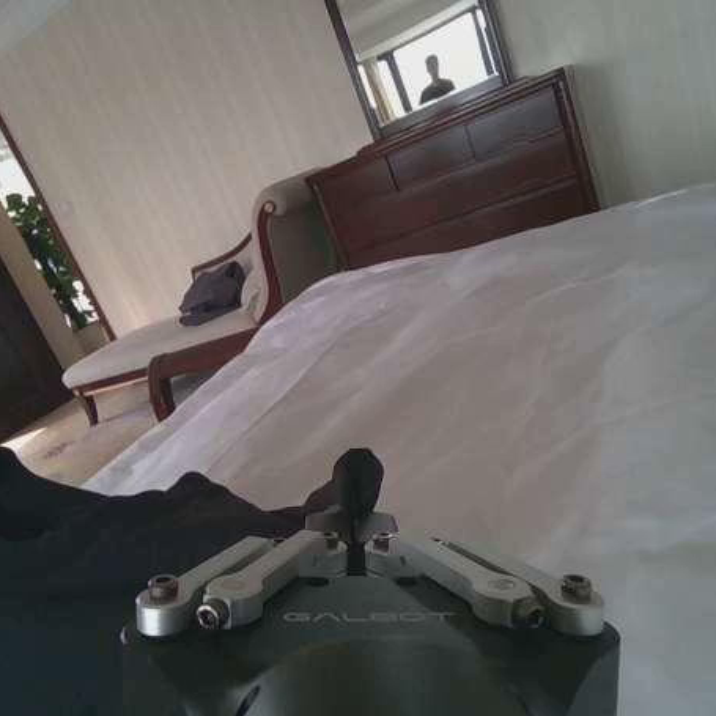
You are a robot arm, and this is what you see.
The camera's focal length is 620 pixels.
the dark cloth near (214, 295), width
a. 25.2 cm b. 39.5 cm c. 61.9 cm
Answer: b. 39.5 cm
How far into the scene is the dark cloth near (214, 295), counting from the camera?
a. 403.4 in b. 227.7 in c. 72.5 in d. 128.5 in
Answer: d. 128.5 in
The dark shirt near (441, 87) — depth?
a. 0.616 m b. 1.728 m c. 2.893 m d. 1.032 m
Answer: c. 2.893 m
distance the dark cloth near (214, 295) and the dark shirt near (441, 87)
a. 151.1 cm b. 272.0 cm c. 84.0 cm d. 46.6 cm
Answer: a. 151.1 cm
